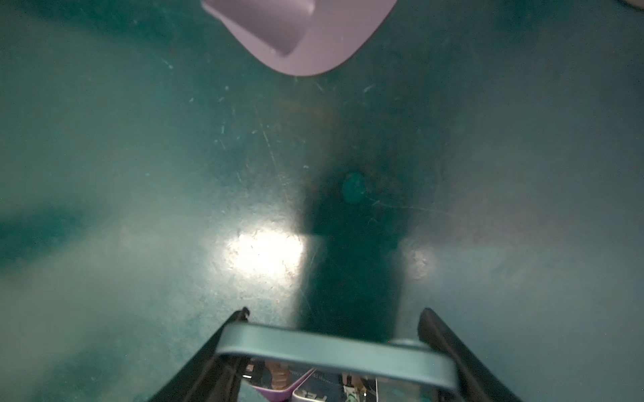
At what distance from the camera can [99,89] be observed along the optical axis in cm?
11.1

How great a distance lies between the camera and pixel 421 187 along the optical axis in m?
0.109

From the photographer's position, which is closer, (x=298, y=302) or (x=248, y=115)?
(x=248, y=115)

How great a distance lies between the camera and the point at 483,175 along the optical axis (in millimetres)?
104

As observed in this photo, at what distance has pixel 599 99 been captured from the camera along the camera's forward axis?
0.296 feet

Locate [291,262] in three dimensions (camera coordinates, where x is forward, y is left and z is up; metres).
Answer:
(0.129, 0.024, -0.037)

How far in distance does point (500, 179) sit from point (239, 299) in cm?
15.6

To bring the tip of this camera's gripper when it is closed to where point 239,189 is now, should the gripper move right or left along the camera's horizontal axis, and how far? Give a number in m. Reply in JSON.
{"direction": "left", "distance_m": 0.048}

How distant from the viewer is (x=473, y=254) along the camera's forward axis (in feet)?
0.380

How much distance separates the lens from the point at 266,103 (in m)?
0.105

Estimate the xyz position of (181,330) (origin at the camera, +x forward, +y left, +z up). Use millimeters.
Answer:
(156, 105, -89)

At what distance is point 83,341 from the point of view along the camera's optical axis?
171 millimetres

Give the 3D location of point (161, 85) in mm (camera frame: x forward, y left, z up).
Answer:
(107, 82, 48)

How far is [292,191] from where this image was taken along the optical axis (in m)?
0.116

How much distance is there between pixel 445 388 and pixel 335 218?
0.074 metres

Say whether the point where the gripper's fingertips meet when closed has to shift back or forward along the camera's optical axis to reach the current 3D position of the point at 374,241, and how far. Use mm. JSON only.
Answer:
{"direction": "forward", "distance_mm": 25}

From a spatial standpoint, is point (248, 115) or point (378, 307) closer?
point (248, 115)

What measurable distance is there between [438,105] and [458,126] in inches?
0.49

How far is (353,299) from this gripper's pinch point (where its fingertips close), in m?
0.040

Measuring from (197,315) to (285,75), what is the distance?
152 mm

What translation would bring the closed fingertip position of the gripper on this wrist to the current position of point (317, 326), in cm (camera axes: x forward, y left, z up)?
(4.7, 0.9, -2.7)

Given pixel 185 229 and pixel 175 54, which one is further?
pixel 185 229

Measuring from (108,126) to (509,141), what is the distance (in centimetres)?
19.4

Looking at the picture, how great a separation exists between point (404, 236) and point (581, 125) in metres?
0.084

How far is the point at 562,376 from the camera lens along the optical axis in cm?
13.2
